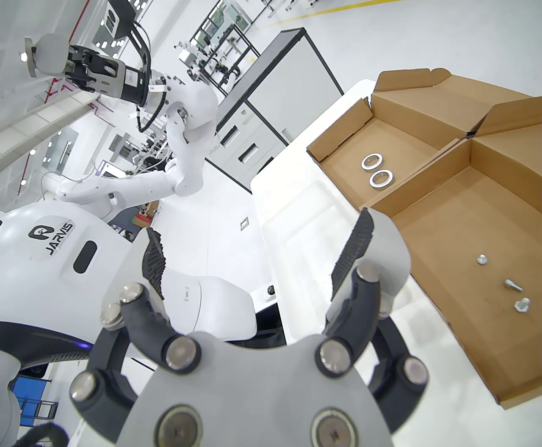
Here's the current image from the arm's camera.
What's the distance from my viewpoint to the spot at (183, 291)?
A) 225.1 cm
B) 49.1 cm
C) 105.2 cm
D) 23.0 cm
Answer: B
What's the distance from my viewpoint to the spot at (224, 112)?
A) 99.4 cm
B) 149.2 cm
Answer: A
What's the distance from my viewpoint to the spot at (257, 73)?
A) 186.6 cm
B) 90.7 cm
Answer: B
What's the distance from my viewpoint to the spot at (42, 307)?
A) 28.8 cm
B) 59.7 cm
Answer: A
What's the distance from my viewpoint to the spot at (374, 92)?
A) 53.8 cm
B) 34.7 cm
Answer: A
